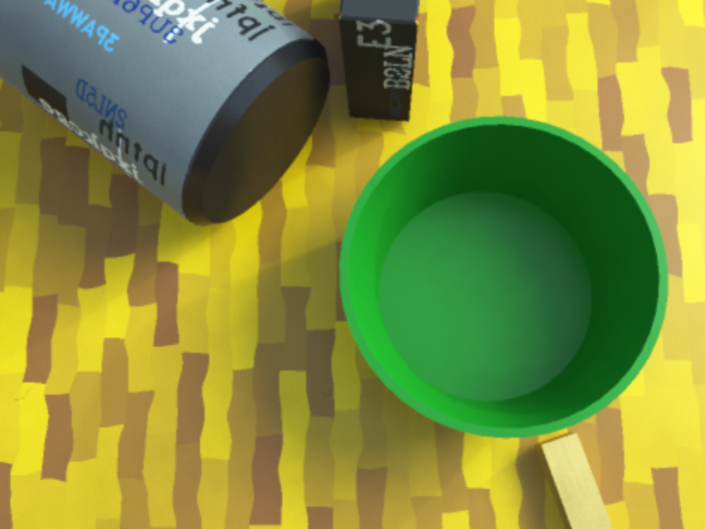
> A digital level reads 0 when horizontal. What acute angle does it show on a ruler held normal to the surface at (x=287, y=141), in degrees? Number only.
0
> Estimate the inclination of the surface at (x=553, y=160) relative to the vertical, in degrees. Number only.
12
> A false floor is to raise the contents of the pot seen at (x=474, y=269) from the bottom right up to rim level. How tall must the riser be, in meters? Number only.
0.042
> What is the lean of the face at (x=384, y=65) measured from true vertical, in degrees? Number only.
0
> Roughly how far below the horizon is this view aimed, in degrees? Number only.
77
